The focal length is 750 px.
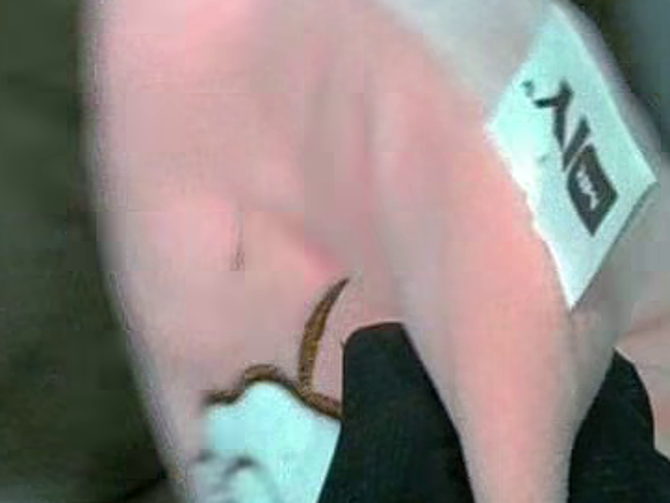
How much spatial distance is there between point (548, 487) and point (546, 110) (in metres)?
0.03

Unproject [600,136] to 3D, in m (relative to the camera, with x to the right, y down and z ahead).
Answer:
(0.022, -0.010, 0.062)

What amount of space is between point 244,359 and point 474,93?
88mm

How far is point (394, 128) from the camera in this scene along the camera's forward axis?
8.7cm

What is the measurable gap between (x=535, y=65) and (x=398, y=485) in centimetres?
3.9

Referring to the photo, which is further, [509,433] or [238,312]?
[238,312]

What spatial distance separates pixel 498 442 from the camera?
0.199ft

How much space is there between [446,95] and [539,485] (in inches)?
1.56

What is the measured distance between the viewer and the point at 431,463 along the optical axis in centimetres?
6.2

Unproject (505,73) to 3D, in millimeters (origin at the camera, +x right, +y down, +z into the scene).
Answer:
(16, -17, 71)

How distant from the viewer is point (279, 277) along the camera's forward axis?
0.14 meters

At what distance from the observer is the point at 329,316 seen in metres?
0.12

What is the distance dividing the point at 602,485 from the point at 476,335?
0.02 metres

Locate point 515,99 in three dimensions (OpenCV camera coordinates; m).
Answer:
(0.016, -0.014, 0.068)

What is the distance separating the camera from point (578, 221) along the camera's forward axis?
60 millimetres

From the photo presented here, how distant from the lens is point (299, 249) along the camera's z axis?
13.6cm

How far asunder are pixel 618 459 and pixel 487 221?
23mm

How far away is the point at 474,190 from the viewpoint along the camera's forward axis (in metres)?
0.07

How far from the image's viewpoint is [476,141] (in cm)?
7.0
